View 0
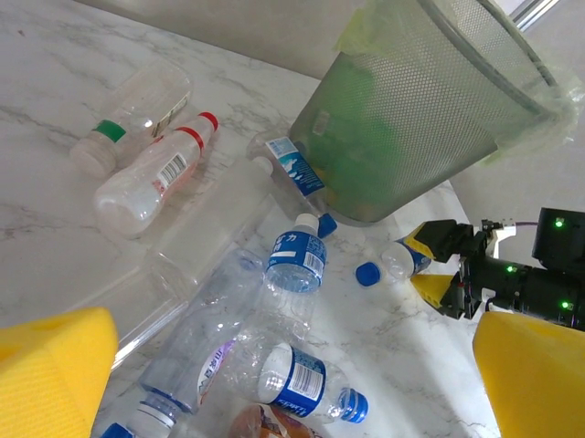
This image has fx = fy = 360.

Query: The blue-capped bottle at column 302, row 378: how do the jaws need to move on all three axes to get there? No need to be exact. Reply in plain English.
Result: I can touch the blue-capped bottle at column 302, row 378 with my fingertips by moving 0.01 meters right, 0.22 meters down and 0.14 meters forward.
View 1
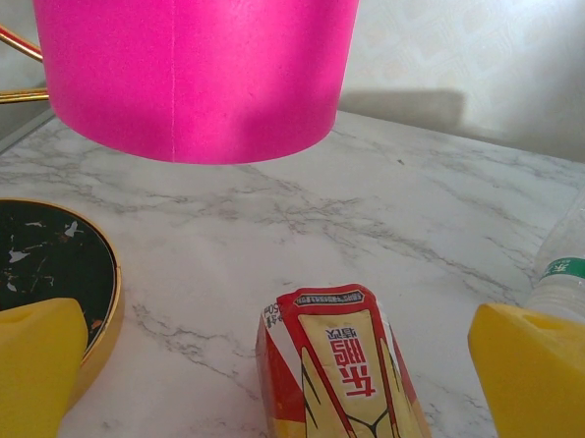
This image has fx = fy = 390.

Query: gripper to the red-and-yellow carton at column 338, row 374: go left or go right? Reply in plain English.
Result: To reach the red-and-yellow carton at column 338, row 374, the hand has to go right.
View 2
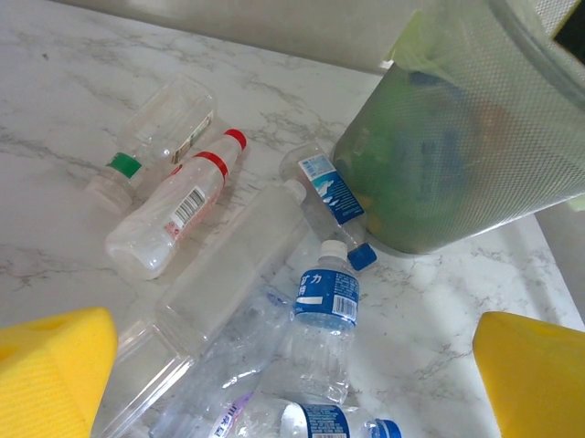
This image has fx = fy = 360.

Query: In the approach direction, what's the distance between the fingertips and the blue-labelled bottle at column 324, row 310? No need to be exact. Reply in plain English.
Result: For the fingertips to be even with the blue-labelled bottle at column 324, row 310, the arm must advance 0.19 meters.
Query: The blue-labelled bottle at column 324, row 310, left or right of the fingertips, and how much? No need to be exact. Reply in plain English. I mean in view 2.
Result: The left-right offset of the blue-labelled bottle at column 324, row 310 with respect to the end effector is 0.03 meters right.
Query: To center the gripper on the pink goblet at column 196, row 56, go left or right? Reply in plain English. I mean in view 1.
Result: To center on the pink goblet at column 196, row 56, the arm must translate left.
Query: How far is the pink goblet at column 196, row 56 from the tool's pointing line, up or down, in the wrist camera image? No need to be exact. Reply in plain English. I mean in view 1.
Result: In the end effector frame, the vertical misalignment between the approach axis and the pink goblet at column 196, row 56 is 0.06 meters up.
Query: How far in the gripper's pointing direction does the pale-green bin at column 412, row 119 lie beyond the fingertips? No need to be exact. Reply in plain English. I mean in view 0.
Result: The forward distance from the fingertips along the tool axis to the pale-green bin at column 412, row 119 is 0.31 meters.
